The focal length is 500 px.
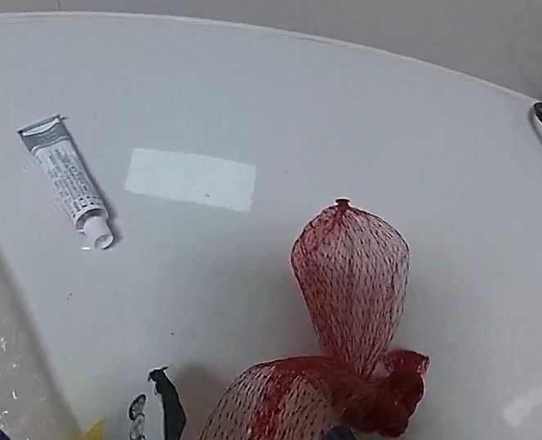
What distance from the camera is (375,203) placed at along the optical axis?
29.1 cm

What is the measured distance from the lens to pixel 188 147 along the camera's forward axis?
0.968 feet

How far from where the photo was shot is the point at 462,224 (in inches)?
11.58

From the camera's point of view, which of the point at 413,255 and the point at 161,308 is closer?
the point at 161,308

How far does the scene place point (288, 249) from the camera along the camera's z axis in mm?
264

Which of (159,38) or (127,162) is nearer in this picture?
(127,162)

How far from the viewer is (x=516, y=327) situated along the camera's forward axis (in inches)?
10.23

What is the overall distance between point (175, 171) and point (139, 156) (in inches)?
0.95

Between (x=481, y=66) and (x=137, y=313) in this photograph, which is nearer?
(x=137, y=313)

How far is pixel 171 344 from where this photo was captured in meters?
0.224

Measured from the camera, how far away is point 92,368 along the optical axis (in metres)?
0.211

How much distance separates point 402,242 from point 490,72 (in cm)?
20.3

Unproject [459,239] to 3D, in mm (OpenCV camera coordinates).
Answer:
(114, 8, 287)

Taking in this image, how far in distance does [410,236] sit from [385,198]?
0.028 meters

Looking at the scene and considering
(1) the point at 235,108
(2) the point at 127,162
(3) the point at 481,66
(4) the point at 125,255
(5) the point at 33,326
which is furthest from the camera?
(3) the point at 481,66

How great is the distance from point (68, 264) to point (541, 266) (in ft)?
0.923

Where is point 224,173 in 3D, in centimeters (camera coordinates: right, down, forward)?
(-2.6, -2.7, 28.7)

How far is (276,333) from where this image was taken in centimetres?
23.5

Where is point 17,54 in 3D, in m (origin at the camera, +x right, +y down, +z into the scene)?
(-0.184, -0.134, 0.335)

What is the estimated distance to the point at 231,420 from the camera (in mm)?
205

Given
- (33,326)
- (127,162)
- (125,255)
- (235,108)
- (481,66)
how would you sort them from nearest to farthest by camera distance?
(33,326) → (125,255) → (127,162) → (235,108) → (481,66)

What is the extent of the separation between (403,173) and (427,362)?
12.2cm

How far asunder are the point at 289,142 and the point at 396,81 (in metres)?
0.116
